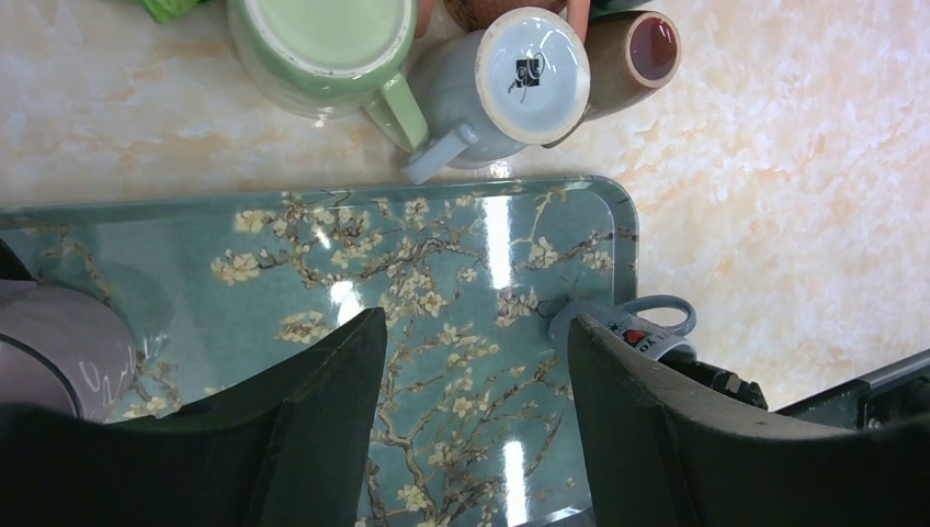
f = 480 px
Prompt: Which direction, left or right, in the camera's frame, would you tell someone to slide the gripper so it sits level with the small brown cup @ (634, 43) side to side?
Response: Right

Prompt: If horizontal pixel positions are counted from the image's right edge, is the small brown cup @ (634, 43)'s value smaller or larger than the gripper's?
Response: Smaller

